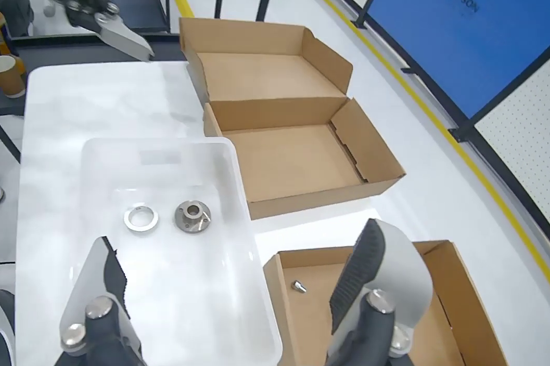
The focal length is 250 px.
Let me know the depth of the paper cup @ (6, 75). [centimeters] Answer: 63.1 centimeters
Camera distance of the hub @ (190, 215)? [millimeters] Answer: 388 millimeters
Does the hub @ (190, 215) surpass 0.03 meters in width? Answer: Yes
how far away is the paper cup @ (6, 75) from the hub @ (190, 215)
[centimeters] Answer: 69.0 centimeters
